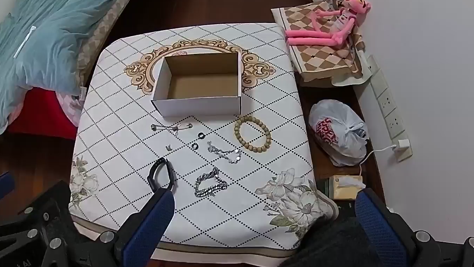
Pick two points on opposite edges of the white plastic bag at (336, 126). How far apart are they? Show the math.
Physical size ≈ 32.2 cm
Edge pixels: (318, 101), (362, 162)
Size in the image = √((362 − 318)² + (162 − 101)²) = 75 px
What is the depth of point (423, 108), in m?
0.54
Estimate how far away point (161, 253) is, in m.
0.33
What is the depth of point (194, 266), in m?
0.68
